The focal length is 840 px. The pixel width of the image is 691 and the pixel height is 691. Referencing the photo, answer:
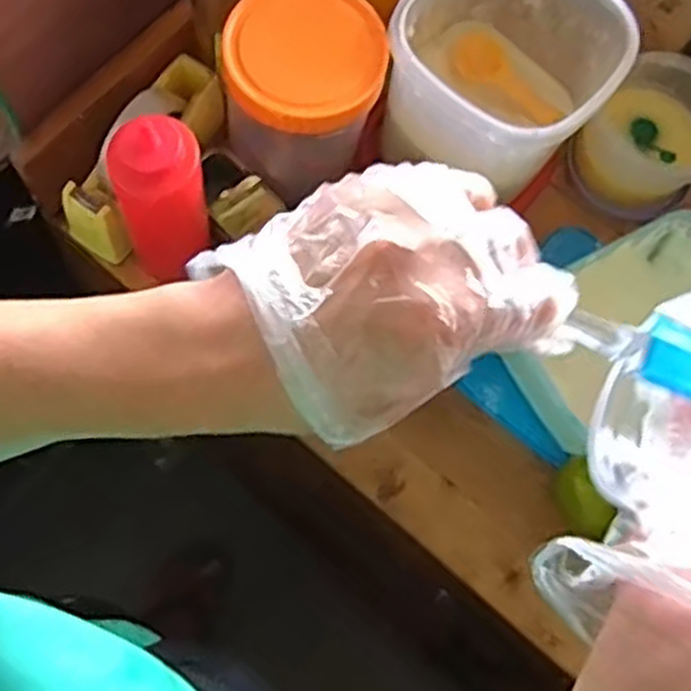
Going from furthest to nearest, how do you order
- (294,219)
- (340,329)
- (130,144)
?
(130,144) → (294,219) → (340,329)

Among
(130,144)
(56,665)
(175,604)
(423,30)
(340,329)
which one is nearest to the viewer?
(340,329)

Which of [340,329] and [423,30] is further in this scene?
[423,30]

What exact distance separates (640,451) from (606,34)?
0.40 m

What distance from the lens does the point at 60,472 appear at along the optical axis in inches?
57.11

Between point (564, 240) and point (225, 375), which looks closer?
point (225, 375)

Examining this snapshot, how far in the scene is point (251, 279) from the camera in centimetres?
30.1

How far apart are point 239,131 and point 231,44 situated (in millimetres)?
146

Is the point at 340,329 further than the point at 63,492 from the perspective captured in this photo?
No

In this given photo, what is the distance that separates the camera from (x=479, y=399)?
28.43 inches

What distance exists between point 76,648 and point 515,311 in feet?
0.88

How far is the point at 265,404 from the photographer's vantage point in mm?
308

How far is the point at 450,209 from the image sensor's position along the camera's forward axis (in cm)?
29.6

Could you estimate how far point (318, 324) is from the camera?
0.28 meters

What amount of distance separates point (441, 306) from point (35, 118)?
50.9 cm

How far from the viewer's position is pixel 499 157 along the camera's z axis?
645 millimetres

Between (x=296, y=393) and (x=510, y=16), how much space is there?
53.8 centimetres

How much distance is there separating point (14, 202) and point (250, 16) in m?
0.30

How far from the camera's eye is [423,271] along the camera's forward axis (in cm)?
27.7

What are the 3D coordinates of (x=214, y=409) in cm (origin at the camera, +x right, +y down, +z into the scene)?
(-4.9, 2.3, 31.0)

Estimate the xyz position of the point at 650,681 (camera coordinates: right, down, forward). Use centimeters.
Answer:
(10.9, 12.0, 32.6)

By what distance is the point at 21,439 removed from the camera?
0.32 m

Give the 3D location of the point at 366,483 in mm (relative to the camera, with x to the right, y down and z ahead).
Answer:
(16, 112, 712)
